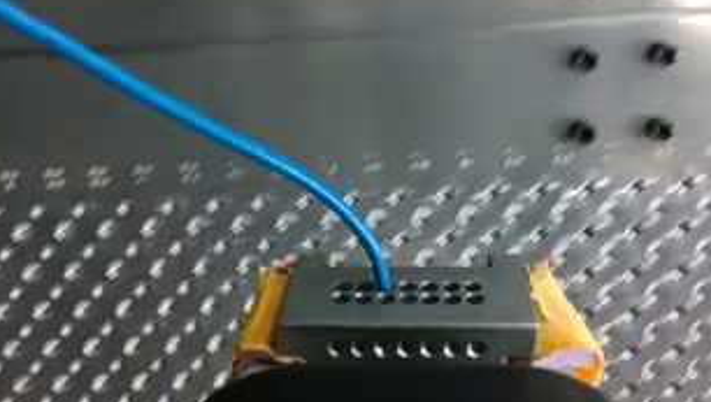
Query: More than 50 cm between the camera and the spot at [475, 256]?
Result: No.
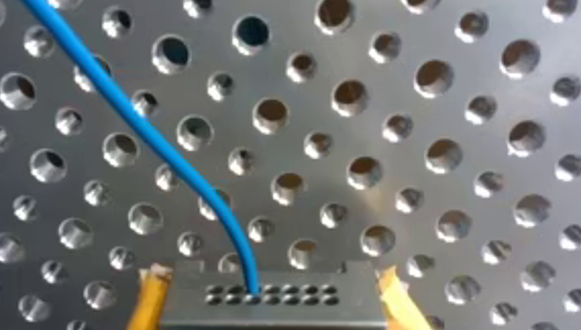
Query: More than 40 cm between the camera and the spot at [512, 180]?
Result: No.
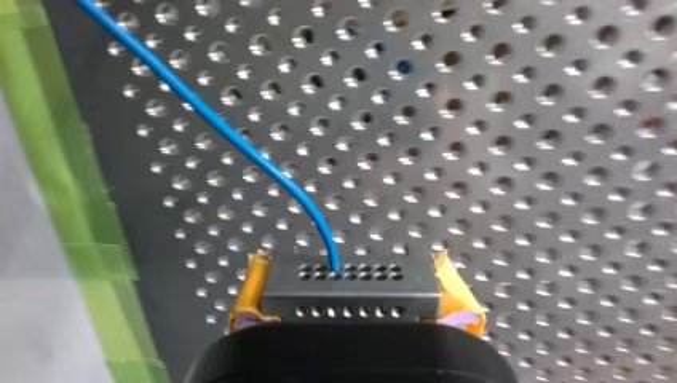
Query: More than 10 cm between the camera and the spot at [566, 117]?
Result: Yes.
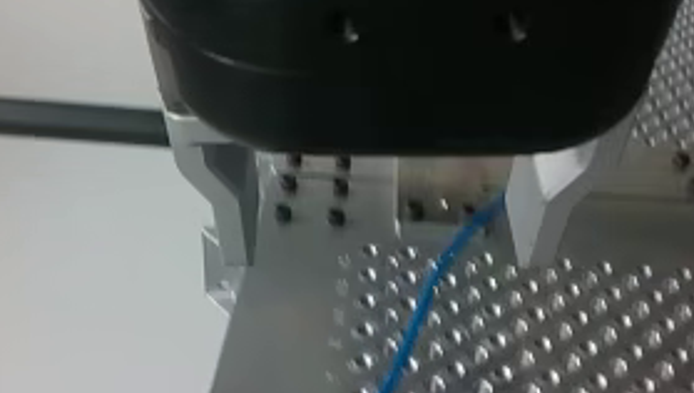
Query: More than 15 cm between the camera and the spot at [60, 371]?
Result: Yes.
